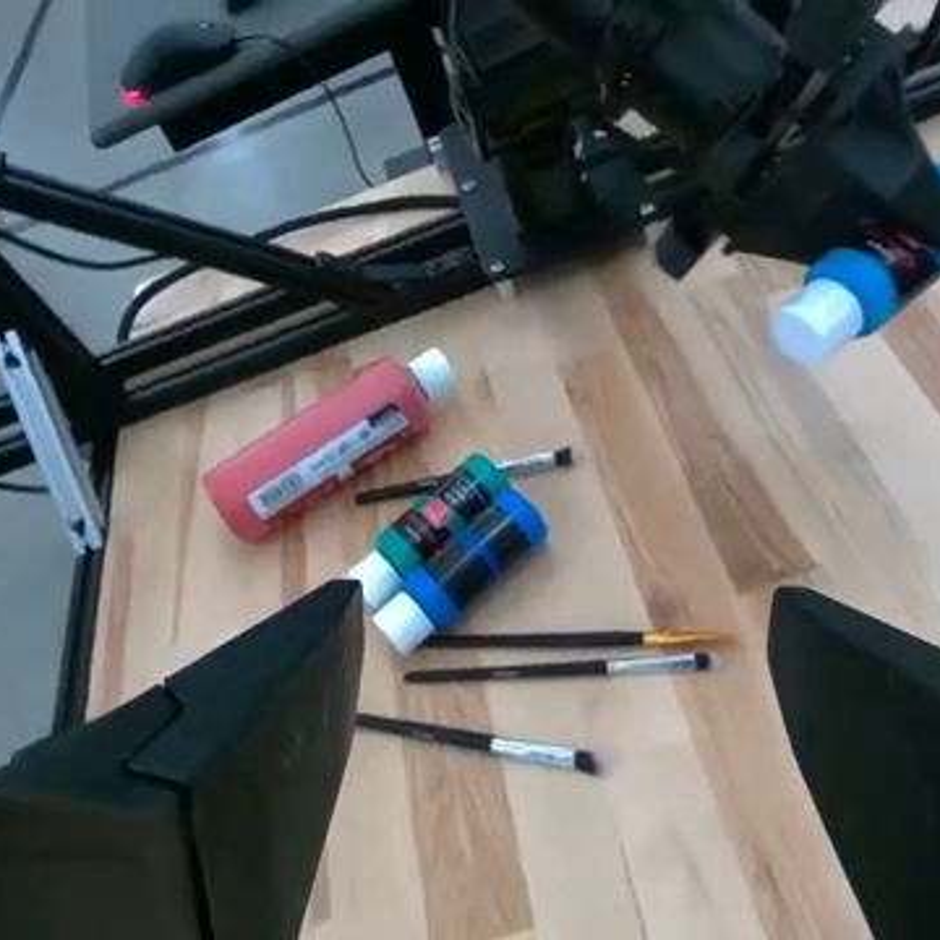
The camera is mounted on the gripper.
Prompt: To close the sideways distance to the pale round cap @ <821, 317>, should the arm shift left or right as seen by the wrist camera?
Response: right

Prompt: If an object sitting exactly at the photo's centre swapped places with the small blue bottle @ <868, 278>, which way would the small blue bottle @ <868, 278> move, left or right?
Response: left

